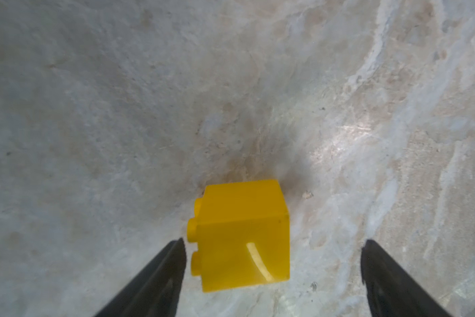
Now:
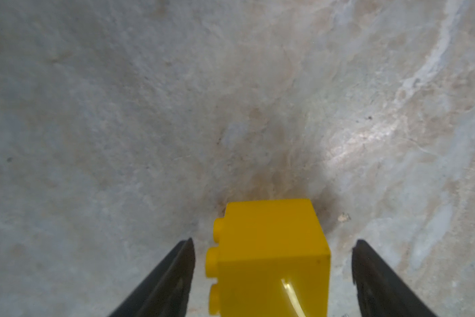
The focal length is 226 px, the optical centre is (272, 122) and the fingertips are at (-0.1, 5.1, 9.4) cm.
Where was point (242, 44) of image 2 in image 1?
[215, 50]
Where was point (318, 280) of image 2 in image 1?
[280, 238]
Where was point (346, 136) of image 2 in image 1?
[305, 124]
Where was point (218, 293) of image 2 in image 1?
[198, 257]
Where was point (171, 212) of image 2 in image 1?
[157, 196]
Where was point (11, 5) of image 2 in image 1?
[14, 19]
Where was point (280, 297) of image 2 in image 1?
[247, 257]
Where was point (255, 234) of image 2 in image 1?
[229, 205]
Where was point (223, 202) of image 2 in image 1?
[203, 185]
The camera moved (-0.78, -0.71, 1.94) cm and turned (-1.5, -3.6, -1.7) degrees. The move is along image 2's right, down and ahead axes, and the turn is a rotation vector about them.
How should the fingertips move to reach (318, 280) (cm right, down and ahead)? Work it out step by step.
Match in image 1: (280, 238)
Lens distortion: small
With the camera's turn undone = (280, 238) rotated by (1.5, 3.6, 1.7) degrees = (291, 231)
Shift in y = 231 - 280 = -49 px
Pixels from centre = 231 - 122 = 109 px
Depth = (focal length × move down - pixels from centre × move ahead) / shift = (226 × (-0.71) - 109 × 1.94) / (-49) = (-160.46 - 211.46) / (-49) = -371.92 / (-49) = 7.6 cm
Right of the camera ≈ 1.5 cm
Down from the camera ≈ 4.9 cm
Offset = (right, down, depth) - fingertips = (1.5, 4.9, 7.6) - (-0.1, 5.1, 9.4) = (1.6, -0.2, -1.8) cm
If I closed now, would that point be between the fingertips? yes
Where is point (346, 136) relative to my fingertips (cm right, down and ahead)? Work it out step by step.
Match in image 1: (305, 124)
Lens distortion: small
With the camera's turn undone = (305, 124) rotated by (1.5, 3.6, 1.7) degrees = (320, 119)
Shift in x = 320 - 346 = -26 px
Pixels from centre = 320 - 272 = 48 px
Depth = (focal length × move right - pixels from centre × move ahead) / shift = (226 × (-0.78) - 48 × 1.94) / (-26) = (-176.28 - 93.12) / (-26) = -269.4 / (-26) = 10.4 cm
Right of the camera = (x - centre x) × depth / focal length = (346 - 272) × 10.4 / 226 = 3.4 cm
Down from the camera = (y - centre y) × depth / focal length = (136 - 122) × 10.4 / 226 = 0.6 cm
Offset = (right, down, depth) - fingertips = (3.4, 0.6, 10.4) - (-0.1, 5.1, 9.4) = (3.5, -4.5, 1.0) cm
If I closed now, would that point be between the fingertips? no
